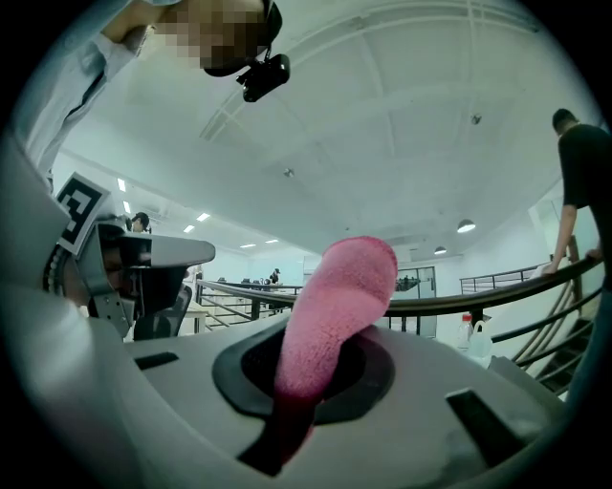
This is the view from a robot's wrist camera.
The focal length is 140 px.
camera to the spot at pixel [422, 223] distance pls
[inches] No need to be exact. Estimated at 184 inches.
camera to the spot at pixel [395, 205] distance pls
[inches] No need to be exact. Estimated at 159 inches.
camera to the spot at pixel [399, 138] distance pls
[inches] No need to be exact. Estimated at 83 inches.
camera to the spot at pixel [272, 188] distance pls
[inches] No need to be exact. Estimated at 131 inches.
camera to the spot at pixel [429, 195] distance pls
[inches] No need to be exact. Estimated at 130 inches.
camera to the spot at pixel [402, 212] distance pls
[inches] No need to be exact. Estimated at 167 inches.
